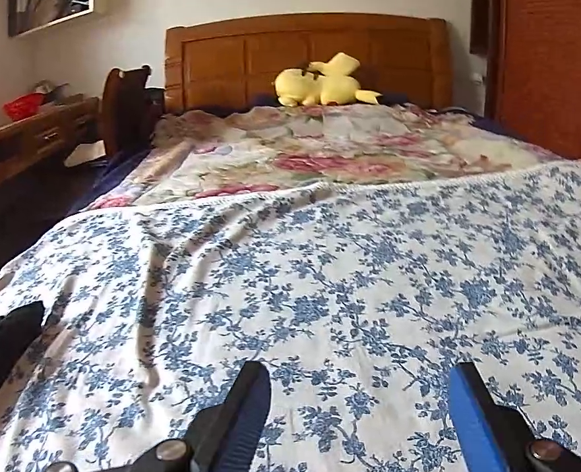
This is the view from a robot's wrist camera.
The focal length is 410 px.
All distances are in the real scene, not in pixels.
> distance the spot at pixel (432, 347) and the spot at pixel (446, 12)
82.4in.
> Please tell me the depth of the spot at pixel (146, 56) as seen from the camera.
75.9in.
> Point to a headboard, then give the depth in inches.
(299, 53), 73.6in
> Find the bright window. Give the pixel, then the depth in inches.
Not in view.
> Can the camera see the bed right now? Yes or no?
Yes.
